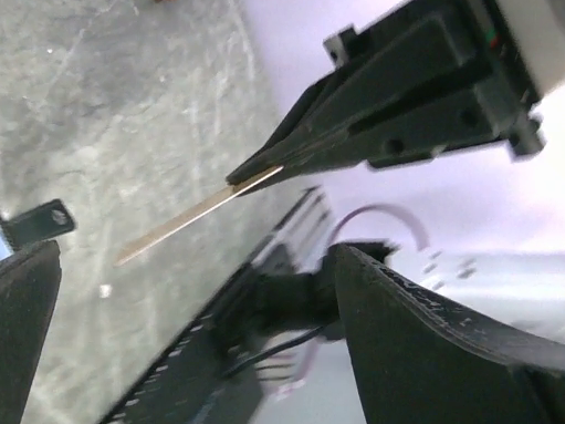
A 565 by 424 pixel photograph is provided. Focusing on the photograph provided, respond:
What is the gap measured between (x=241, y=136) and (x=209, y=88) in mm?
77

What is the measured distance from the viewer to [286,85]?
28.80 inches

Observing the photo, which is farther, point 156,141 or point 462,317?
point 156,141

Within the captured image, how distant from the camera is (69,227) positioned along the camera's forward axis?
26.7 cm

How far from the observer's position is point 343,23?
68.2 cm

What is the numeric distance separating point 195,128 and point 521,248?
0.502 m

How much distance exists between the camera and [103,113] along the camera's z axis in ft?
1.208

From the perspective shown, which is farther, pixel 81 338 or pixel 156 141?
pixel 156 141

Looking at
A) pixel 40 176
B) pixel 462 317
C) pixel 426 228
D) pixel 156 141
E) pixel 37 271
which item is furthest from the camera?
pixel 426 228

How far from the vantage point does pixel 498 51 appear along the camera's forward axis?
19.1 centimetres

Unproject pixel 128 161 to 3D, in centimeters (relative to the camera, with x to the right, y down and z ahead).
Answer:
(-13.0, -4.3, 38.8)

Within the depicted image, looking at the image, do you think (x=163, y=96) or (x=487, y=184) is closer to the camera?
(x=163, y=96)

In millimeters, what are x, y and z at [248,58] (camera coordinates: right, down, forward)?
(-47, -208, 640)

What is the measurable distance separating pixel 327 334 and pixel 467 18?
1.160 ft

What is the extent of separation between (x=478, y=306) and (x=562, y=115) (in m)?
0.353

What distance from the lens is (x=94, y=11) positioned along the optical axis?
0.378 metres

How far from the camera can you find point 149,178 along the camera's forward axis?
16.10 inches

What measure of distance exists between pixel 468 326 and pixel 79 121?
1.072 feet

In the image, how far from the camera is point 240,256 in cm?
52.9

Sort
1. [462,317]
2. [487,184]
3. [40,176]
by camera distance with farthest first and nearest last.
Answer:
1. [487,184]
2. [40,176]
3. [462,317]

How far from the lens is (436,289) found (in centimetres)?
43.0

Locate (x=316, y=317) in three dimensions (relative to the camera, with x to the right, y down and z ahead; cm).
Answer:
(3.2, 10.3, 48.2)
